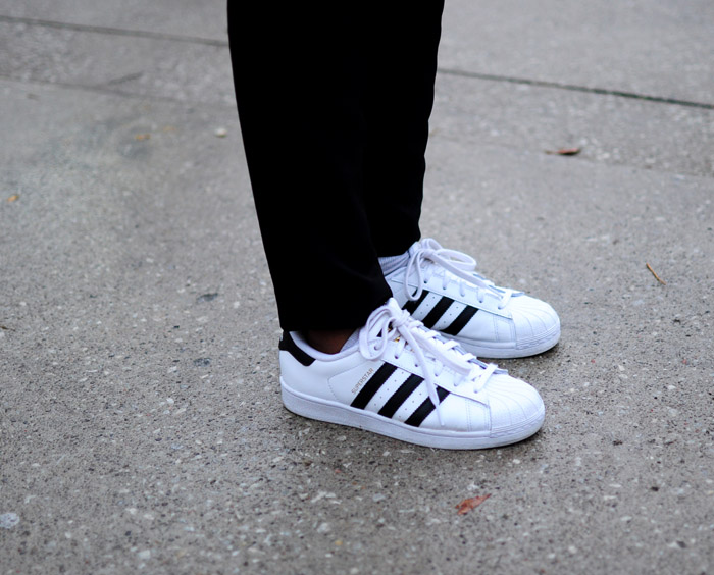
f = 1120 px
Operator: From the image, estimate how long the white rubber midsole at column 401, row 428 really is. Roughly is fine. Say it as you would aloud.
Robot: Two hundred sixty-four millimetres
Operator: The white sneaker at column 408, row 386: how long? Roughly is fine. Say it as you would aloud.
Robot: Two hundred seventy-six millimetres
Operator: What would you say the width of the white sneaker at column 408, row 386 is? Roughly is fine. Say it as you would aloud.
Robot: One hundred twenty-one millimetres
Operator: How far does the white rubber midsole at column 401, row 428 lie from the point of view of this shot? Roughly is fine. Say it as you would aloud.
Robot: One thousand one hundred seventy-two millimetres
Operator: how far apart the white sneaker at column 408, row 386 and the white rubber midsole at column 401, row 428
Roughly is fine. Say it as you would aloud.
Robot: Forty-seven millimetres
